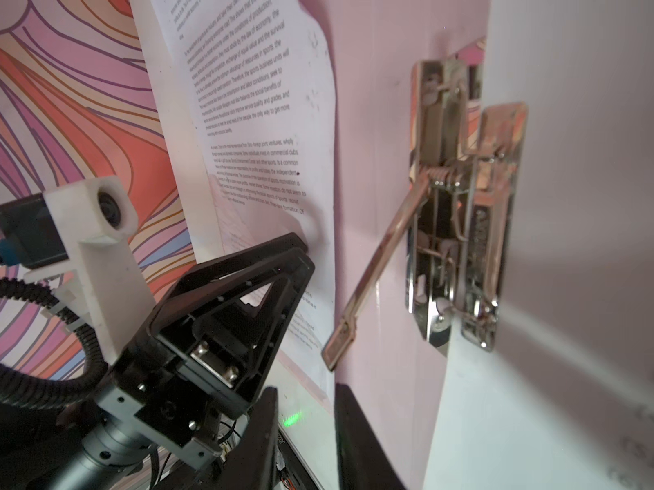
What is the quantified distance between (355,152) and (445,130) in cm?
4.0

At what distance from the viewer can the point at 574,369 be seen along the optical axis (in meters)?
0.08

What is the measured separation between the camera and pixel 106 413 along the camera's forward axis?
5.74 inches

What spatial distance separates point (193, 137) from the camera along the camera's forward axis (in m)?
0.29

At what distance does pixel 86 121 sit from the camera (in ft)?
1.29

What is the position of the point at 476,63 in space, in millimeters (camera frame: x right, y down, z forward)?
(40, -46, 79)

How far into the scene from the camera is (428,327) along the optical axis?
11.8 centimetres

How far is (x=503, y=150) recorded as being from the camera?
8.0cm

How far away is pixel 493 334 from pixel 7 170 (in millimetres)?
584

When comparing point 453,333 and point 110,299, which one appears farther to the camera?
point 110,299

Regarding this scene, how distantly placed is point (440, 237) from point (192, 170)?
12.98 inches

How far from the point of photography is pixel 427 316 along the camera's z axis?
115 mm

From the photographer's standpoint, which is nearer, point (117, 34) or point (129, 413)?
point (129, 413)

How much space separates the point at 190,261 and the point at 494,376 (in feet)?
1.83

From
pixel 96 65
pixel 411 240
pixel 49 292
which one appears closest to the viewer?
pixel 411 240

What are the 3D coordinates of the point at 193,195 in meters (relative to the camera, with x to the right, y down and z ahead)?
(-0.187, -0.064, 0.367)

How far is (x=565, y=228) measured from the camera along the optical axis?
76mm

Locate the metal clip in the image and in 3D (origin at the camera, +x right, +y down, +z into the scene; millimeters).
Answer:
[455,211], at (42, -10, 94)
